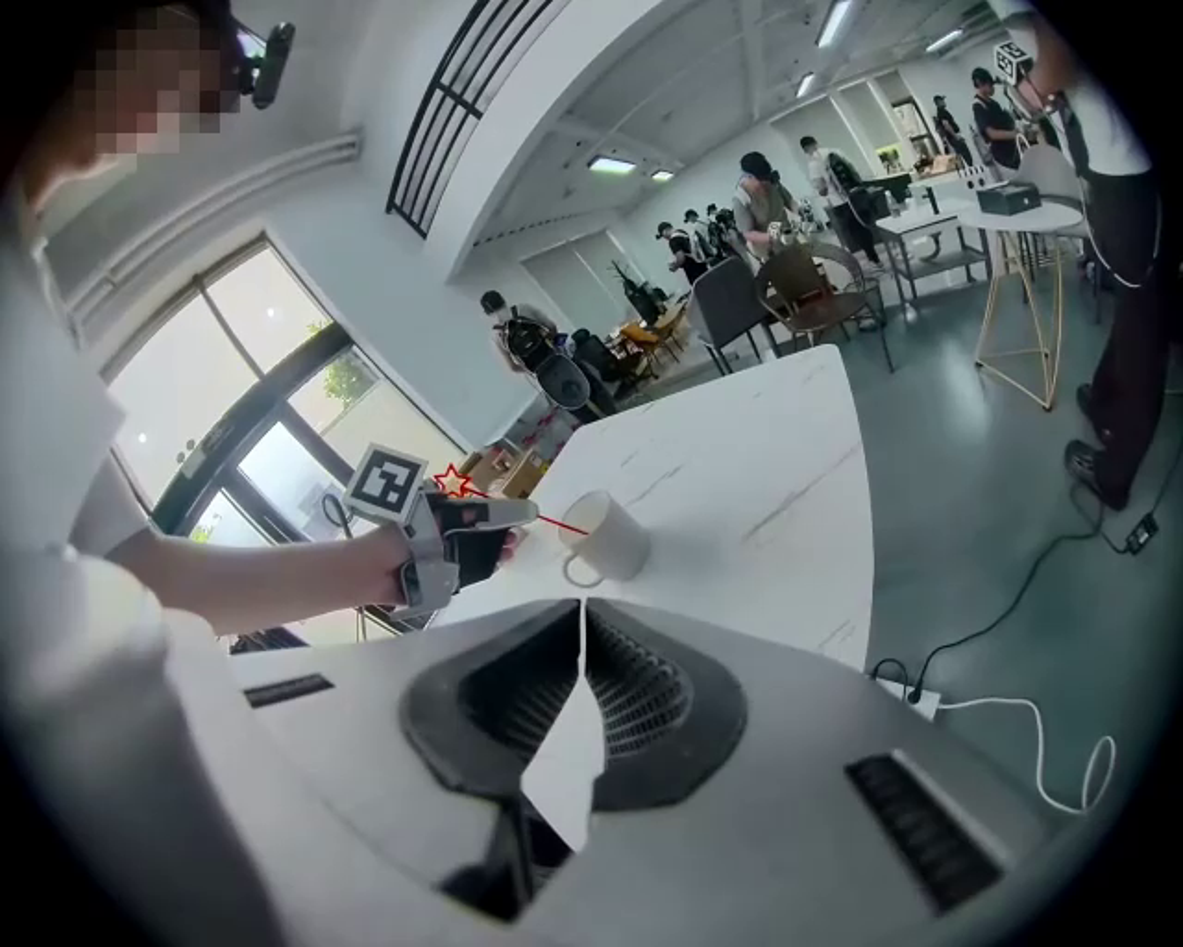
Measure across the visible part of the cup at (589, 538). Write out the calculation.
Actual size ≈ 11.1 cm
Endpoints: (566, 515), (629, 578)
Apparent size = √((629 − 566)² + (578 − 515)²) = 89 px
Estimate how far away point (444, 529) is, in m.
0.25
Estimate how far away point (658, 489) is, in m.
0.42
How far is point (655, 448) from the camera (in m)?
0.51
